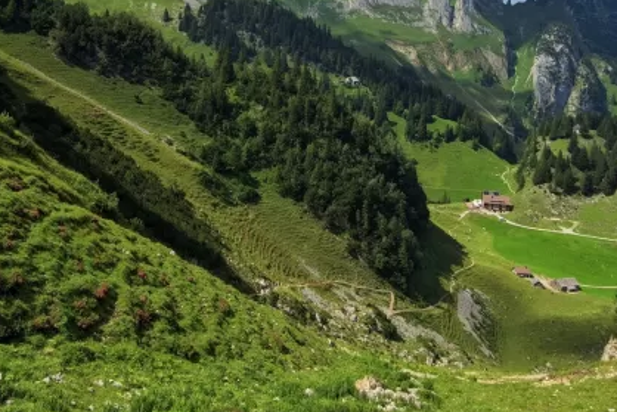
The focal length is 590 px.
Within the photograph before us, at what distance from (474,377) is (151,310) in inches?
699

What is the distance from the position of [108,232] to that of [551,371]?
2693 cm

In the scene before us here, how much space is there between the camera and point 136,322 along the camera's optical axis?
25377 mm

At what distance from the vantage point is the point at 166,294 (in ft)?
95.1

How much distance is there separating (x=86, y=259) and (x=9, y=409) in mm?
10881

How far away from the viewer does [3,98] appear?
67.2 metres

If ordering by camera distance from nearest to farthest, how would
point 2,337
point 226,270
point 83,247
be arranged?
1. point 2,337
2. point 83,247
3. point 226,270

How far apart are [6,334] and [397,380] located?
15.5 meters

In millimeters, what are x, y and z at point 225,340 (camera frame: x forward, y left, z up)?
(27866, 3956, -5703)

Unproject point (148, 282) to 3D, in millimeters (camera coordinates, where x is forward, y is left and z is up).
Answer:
(29109, 7914, -3446)

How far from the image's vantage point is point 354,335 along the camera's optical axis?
73938 mm

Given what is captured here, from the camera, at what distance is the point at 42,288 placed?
2392cm

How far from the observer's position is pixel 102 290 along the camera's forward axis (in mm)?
25733

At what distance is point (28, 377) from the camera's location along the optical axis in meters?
19.3

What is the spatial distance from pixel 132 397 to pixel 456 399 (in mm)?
12683

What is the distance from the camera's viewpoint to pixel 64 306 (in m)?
23.7

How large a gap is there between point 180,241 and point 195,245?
2.48 metres

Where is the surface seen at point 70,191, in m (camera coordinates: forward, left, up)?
(40.31, 16.79, 1.23)

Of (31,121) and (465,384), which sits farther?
(31,121)

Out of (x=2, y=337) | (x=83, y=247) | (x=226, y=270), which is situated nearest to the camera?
(x=2, y=337)

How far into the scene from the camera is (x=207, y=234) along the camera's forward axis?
242 ft
